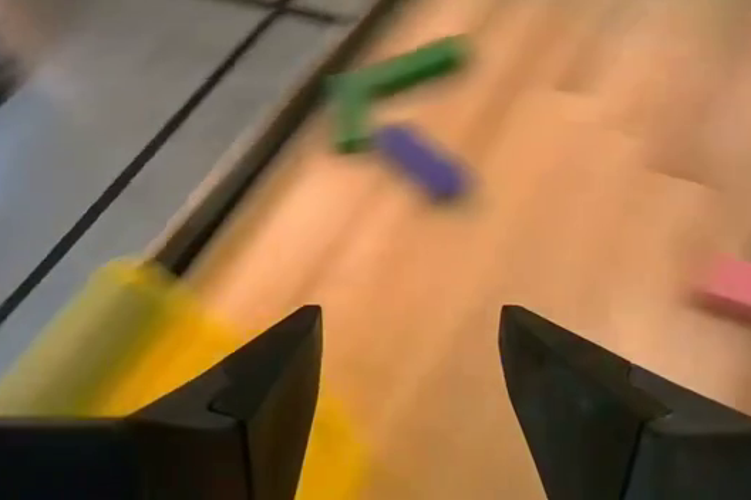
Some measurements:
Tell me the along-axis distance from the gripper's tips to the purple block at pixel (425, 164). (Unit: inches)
8.4 inches
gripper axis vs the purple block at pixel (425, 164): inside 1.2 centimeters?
no
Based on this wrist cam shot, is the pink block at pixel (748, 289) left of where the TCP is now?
no
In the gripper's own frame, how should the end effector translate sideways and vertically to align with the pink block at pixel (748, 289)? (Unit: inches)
right 6.9 inches and down 1.6 inches
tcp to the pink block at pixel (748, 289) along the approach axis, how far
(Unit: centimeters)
11.0 centimeters
